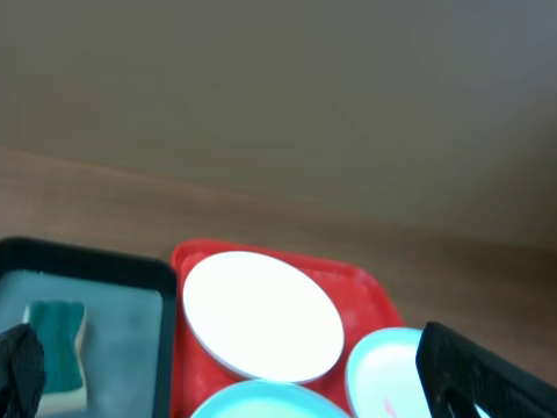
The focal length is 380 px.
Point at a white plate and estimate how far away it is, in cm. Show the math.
Position in the image: (261, 314)
Opposite edges: (183, 291), (343, 345)
Apparent size = √((343 - 183)² + (345 - 291)²) = 169 px
Physical size ≈ 18.2 cm
Distance = focal length · physical size / apparent size = 380 · 18.2 / 169 = 40.9 cm
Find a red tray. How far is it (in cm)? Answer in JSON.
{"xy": [367, 311], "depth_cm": 49.7}
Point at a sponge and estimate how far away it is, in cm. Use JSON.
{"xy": [56, 317], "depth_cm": 32.4}
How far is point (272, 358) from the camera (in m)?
0.383
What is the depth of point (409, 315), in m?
0.518
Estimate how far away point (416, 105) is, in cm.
63.0
